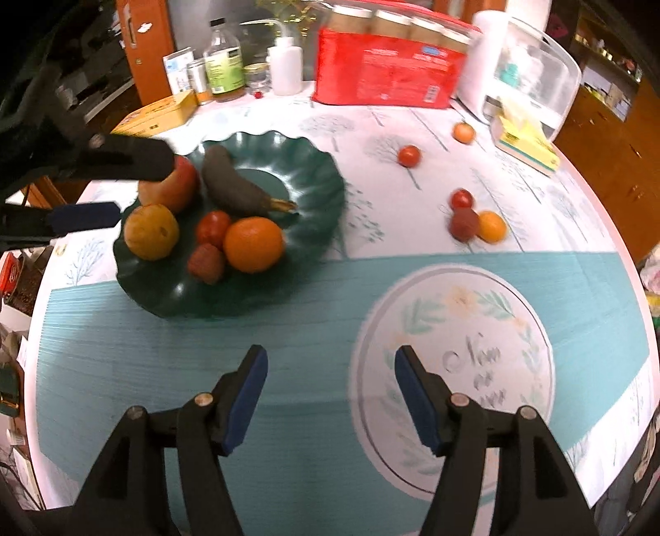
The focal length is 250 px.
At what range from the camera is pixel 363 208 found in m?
0.240

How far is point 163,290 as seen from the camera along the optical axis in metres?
0.176

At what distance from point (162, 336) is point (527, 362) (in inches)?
12.60

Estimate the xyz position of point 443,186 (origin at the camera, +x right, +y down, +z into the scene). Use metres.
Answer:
(0.135, -0.117, 0.266)

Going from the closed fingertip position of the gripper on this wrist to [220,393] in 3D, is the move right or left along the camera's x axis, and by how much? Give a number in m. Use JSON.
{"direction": "left", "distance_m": 0.041}

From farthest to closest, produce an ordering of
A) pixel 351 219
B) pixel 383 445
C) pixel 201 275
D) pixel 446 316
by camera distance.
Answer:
pixel 351 219 > pixel 446 316 > pixel 201 275 > pixel 383 445

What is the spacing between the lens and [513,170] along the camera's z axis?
0.307 metres

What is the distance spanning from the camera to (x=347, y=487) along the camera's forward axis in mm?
129

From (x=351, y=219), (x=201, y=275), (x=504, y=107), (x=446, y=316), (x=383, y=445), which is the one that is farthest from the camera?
(x=504, y=107)

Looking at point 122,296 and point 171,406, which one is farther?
point 122,296

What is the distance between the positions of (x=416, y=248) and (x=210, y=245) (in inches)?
6.93

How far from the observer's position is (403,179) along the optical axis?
0.266m

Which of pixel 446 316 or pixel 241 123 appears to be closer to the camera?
pixel 446 316

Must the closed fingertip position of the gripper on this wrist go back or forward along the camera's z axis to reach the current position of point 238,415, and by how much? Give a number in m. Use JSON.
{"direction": "back", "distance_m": 0.056}

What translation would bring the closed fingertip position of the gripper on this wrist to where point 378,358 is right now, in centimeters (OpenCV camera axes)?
(3.3, 1.8, 4.5)

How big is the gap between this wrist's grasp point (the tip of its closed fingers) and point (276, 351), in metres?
0.061

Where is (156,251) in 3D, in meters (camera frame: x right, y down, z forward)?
(-0.152, -0.028, 0.181)

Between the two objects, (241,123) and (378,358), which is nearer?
(378,358)

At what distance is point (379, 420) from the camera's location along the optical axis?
0.502 feet

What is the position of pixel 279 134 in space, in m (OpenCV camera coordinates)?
(-0.061, -0.179, 0.261)

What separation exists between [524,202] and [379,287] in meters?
0.276

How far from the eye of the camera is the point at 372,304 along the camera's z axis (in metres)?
0.194

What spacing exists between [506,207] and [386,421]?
0.291 m

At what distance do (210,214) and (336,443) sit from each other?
201 mm

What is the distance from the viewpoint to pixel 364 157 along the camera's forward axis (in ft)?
0.930

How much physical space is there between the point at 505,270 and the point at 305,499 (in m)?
0.269

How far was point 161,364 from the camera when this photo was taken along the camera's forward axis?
162mm
